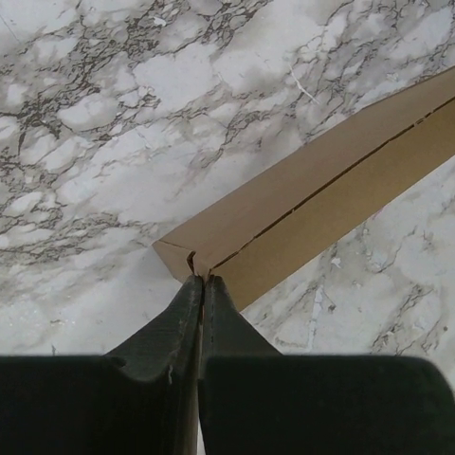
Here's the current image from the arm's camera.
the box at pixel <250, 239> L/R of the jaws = right
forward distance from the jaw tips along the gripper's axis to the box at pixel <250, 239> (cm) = 2.5
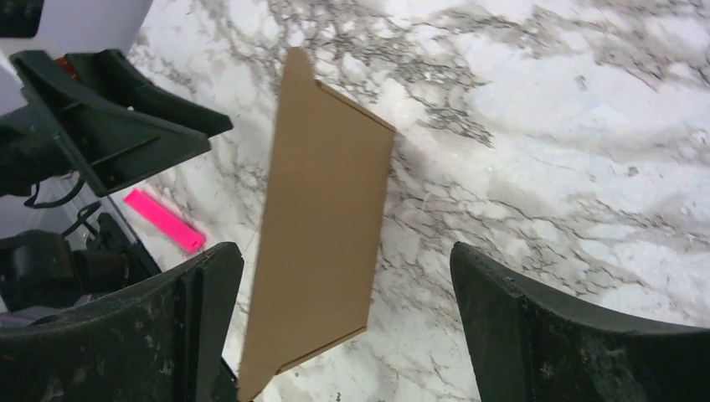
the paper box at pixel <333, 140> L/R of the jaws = left
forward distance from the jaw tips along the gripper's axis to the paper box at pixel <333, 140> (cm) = 12.4
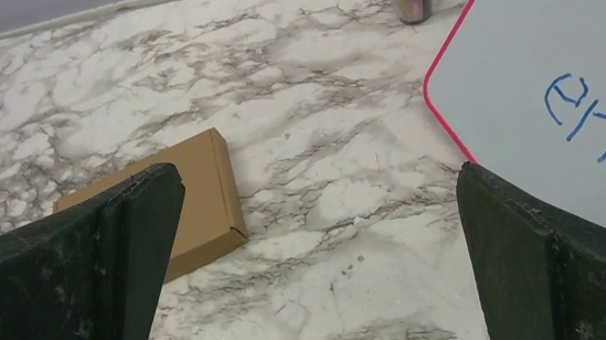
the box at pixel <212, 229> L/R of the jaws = left
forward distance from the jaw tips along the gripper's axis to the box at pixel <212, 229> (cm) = 12.6
